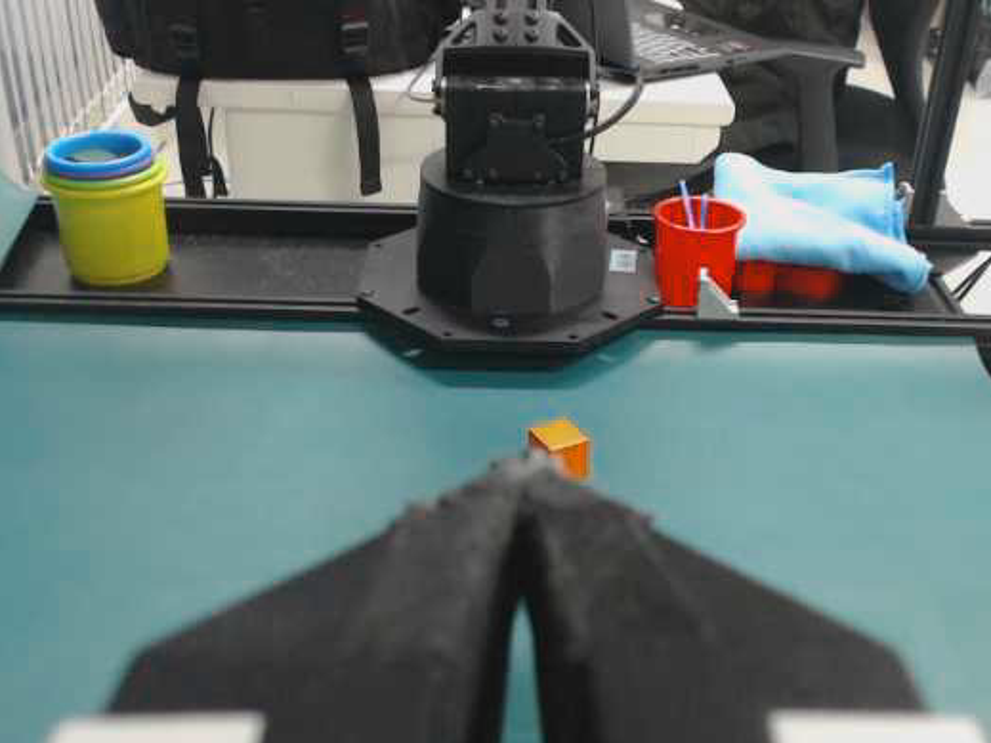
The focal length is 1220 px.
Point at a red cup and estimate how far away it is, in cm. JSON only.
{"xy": [697, 249], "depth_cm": 82.2}
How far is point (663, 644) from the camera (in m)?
0.073
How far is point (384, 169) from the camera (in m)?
1.393
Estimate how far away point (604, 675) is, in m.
0.070
